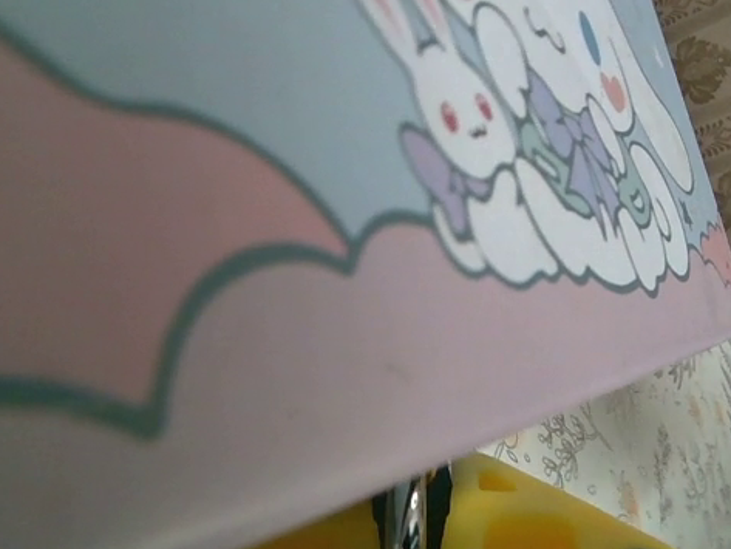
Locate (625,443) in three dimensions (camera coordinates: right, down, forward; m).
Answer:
(0.112, 0.072, 0.253)

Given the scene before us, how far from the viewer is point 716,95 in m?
0.563

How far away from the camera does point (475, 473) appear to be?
0.083 meters

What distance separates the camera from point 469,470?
0.084 metres

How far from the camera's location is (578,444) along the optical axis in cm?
21.9

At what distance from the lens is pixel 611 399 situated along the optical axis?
9.98 inches

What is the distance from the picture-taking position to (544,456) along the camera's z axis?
0.649 feet

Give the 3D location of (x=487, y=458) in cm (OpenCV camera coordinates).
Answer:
(1.8, 2.7, 8.6)

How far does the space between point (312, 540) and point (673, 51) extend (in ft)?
2.171

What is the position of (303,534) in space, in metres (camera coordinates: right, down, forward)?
(-0.007, 0.030, 0.071)

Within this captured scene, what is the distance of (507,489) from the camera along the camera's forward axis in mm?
78

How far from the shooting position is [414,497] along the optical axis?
0.228 feet

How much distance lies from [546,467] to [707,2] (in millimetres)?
567

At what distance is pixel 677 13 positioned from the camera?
0.584 metres
